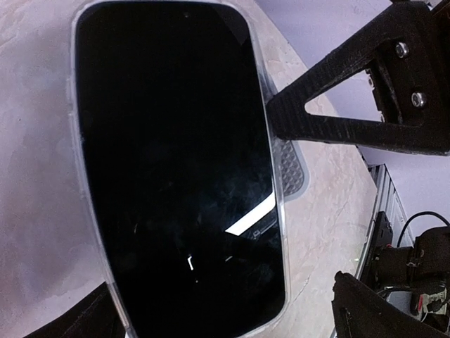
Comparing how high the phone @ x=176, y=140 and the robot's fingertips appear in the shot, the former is higher.
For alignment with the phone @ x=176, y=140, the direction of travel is left.
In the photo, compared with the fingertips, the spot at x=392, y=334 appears lower.
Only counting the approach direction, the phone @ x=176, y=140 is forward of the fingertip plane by 0.8 inches.
